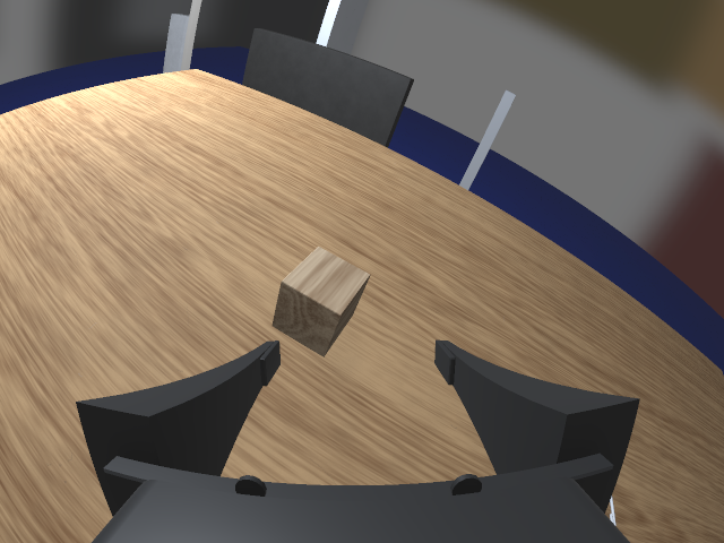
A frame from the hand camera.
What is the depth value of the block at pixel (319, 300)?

26.1 cm

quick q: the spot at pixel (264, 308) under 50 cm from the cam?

yes

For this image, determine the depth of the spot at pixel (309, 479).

21.0 cm

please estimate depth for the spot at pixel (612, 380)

38.2 cm

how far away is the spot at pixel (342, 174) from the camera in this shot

55.0 cm

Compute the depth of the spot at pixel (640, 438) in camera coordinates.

31.6 cm

